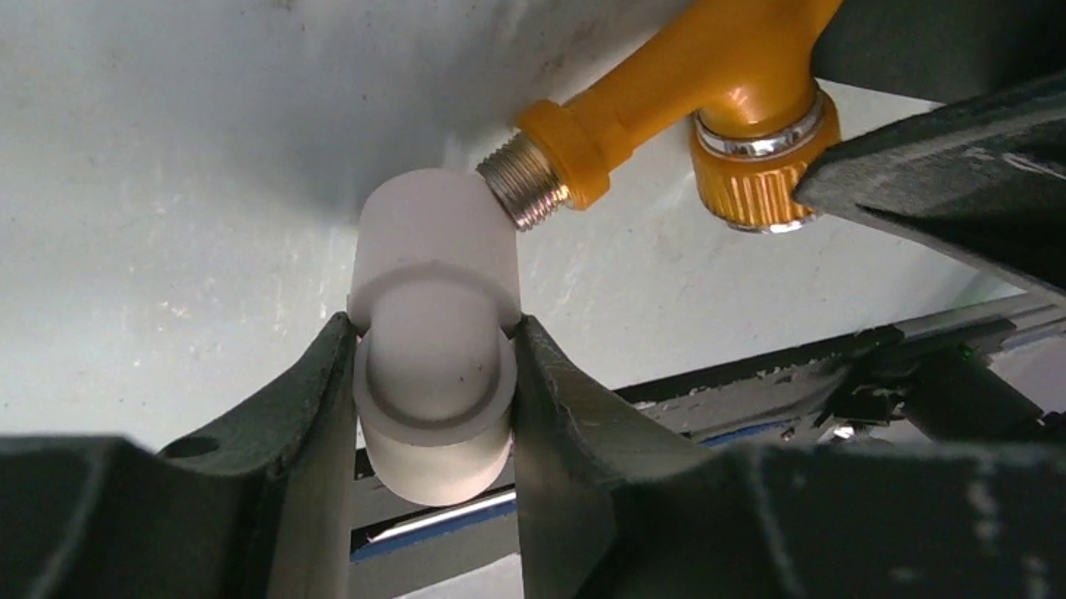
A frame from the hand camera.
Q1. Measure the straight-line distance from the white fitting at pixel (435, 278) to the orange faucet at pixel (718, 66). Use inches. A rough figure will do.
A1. 3 inches.

